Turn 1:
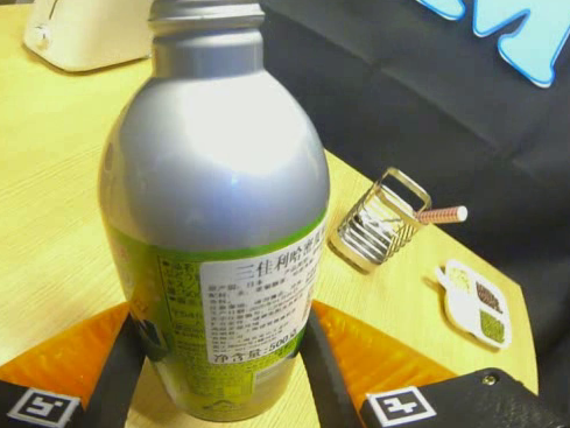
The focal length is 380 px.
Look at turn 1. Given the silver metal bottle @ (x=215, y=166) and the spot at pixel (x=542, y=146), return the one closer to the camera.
the silver metal bottle @ (x=215, y=166)

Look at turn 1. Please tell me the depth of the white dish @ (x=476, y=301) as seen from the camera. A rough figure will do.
45 centimetres

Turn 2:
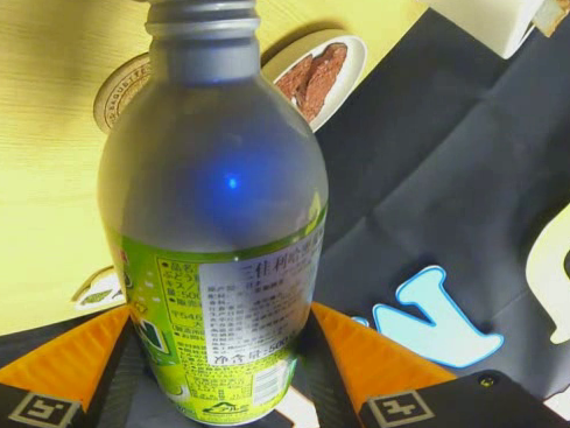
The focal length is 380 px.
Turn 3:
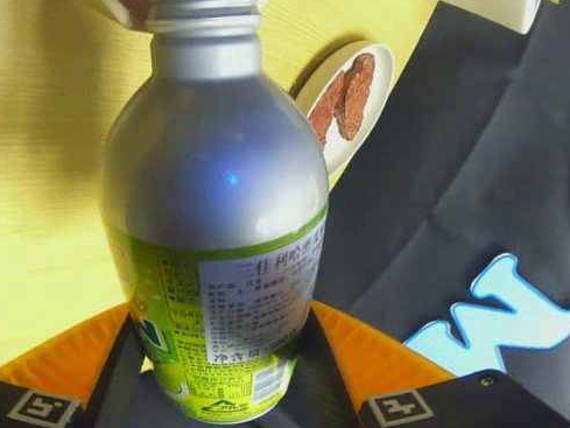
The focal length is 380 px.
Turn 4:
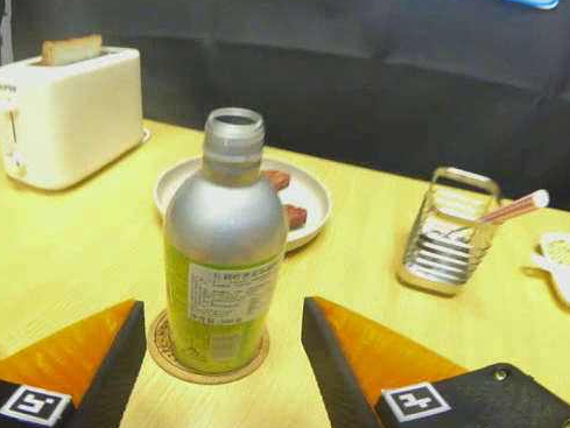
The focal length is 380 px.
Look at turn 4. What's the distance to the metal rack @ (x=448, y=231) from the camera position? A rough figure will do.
31 centimetres

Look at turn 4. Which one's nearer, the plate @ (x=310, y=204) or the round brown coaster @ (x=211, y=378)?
the round brown coaster

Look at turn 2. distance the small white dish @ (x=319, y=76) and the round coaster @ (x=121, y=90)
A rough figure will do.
26 centimetres

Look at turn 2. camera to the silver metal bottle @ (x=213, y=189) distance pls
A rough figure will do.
8 centimetres

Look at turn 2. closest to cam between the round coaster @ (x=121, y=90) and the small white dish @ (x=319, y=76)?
the round coaster

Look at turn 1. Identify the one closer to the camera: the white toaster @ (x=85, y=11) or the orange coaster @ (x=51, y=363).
the orange coaster

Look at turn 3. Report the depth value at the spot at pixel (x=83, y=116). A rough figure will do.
22 centimetres

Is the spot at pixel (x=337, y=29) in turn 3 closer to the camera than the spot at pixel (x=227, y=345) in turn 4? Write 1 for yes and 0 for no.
0

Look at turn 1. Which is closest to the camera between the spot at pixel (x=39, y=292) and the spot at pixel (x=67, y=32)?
the spot at pixel (x=39, y=292)

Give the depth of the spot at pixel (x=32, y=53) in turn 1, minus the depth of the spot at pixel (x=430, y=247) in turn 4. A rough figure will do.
12 centimetres

